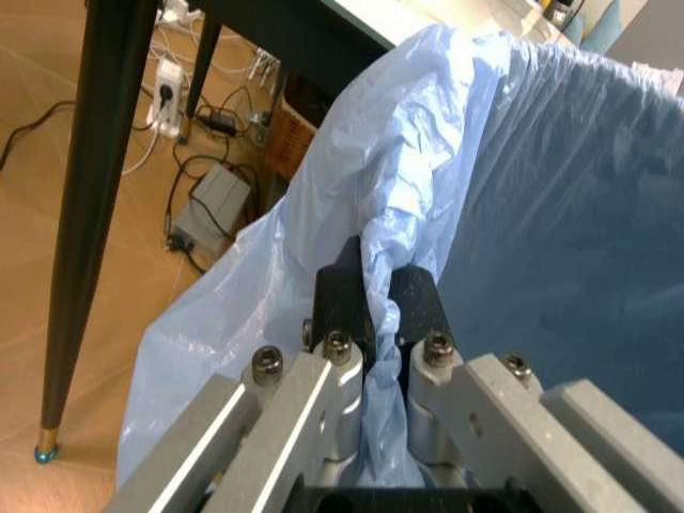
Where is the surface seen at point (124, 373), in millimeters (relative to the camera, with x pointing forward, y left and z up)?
(718, 455, -187)

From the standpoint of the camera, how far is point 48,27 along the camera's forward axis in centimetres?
104.9

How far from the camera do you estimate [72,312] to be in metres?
0.413

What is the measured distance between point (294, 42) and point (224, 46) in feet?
4.621

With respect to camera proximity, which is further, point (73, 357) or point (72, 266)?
point (73, 357)

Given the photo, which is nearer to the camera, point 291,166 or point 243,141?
point 291,166

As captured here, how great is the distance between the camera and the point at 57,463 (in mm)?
603

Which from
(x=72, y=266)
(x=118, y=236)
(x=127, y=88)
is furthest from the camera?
(x=118, y=236)

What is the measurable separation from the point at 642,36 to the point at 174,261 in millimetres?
2071

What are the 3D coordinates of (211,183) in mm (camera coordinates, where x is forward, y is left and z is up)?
(1009, 378, 160)

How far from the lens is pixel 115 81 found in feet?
0.924

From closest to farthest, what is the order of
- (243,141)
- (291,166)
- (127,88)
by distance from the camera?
(127,88) → (291,166) → (243,141)

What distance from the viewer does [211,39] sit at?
87.1 centimetres

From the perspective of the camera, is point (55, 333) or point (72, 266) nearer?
point (72, 266)

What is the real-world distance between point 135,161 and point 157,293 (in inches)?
13.22

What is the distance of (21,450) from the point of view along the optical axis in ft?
1.936

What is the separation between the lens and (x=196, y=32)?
1.385 m

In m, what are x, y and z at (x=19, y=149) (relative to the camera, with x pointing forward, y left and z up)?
(0.832, 0.784, 0.195)

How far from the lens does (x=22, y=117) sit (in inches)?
34.46

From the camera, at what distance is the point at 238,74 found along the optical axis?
1.386 metres

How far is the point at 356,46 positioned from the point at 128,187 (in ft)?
3.026

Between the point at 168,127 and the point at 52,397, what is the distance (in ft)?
2.386

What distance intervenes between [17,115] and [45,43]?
261mm
